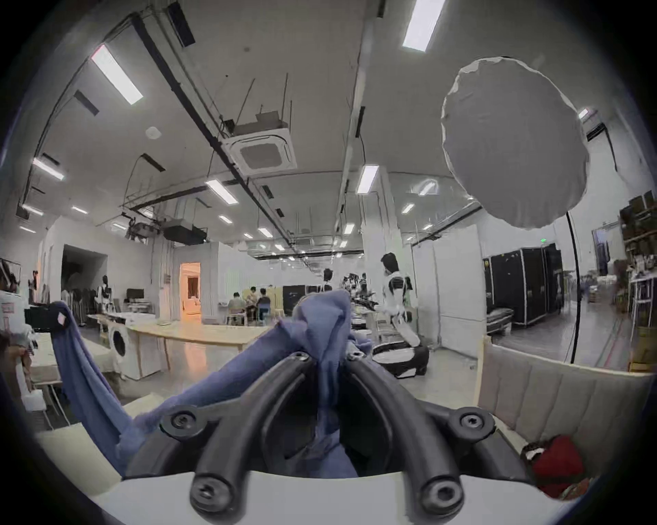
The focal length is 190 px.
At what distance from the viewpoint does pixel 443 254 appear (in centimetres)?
265.9

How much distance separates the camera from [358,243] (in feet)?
28.18

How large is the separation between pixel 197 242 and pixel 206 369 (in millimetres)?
5549

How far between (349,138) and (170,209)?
23.217ft

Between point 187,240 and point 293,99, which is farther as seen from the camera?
point 187,240

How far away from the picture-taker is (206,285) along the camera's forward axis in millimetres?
6226

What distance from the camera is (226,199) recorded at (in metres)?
4.18

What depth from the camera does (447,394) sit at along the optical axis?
54.90 inches

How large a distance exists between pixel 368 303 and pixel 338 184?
5922 mm

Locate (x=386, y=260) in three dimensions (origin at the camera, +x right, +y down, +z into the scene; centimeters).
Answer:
(72.7, -2.2, 236.6)

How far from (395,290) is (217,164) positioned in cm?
587.7

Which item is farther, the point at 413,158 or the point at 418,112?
the point at 413,158

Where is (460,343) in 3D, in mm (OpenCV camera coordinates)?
(1894, 1164, 2214)

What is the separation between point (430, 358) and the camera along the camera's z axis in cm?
236.4

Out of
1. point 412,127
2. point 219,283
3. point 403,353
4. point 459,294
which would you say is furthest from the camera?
point 219,283

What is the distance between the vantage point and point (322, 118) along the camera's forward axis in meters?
3.91

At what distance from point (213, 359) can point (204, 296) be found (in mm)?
4150

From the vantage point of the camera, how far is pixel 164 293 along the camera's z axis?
565.3cm

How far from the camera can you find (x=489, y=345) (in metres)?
0.67

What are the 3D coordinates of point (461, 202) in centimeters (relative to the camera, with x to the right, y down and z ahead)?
(597.2, -270.1, 716.7)

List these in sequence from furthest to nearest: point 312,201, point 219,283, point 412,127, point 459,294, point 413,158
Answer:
point 312,201, point 219,283, point 413,158, point 412,127, point 459,294

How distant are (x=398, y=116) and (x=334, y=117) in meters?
1.63

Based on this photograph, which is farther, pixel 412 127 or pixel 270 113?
pixel 412 127
